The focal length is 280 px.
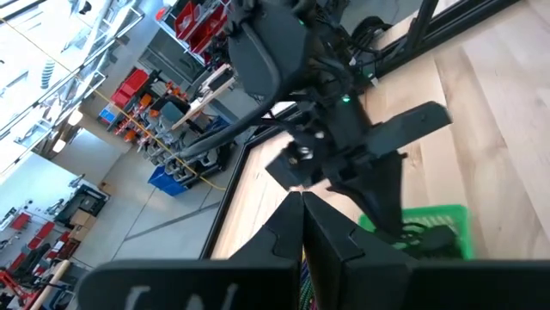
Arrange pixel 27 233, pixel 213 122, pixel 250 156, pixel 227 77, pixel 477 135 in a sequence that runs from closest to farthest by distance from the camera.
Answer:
pixel 477 135
pixel 250 156
pixel 227 77
pixel 213 122
pixel 27 233

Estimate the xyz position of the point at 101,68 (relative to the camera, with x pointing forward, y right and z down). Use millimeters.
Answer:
(4896, -3120, -1583)

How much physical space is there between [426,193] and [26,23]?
570.5cm

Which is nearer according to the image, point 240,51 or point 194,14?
point 240,51

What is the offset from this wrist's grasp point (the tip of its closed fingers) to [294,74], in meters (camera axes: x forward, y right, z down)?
(0.088, 0.002, -0.078)

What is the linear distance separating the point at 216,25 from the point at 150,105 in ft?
8.75

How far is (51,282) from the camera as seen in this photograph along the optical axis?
6.576ft

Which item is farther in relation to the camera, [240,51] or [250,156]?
[250,156]

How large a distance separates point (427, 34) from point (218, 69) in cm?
208.0

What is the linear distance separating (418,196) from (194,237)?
2783 millimetres

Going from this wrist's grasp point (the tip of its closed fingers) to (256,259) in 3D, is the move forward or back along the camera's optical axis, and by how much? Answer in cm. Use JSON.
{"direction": "back", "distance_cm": 5.1}

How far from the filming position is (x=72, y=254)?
4.89 m

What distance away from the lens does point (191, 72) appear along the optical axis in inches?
208.71

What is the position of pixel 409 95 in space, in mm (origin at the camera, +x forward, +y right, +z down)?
(484, 231, -109)

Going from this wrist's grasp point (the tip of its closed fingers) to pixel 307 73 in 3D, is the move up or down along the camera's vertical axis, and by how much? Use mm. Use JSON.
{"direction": "up", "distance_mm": 85}

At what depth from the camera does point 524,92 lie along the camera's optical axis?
0.34 metres

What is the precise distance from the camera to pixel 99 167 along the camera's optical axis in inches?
205.39

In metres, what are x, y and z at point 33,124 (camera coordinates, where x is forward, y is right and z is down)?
(4.686, -4.147, -0.566)

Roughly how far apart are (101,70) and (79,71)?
33.6cm

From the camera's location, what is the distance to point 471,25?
1.556 ft

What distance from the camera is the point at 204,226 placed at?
282.2 cm

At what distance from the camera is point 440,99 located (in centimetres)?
42.7

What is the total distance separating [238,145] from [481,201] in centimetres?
333.0

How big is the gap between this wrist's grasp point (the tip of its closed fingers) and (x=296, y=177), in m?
0.13

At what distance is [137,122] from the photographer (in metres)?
3.06

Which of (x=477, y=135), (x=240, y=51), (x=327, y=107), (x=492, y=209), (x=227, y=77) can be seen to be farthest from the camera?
(x=227, y=77)

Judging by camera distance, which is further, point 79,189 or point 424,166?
point 79,189
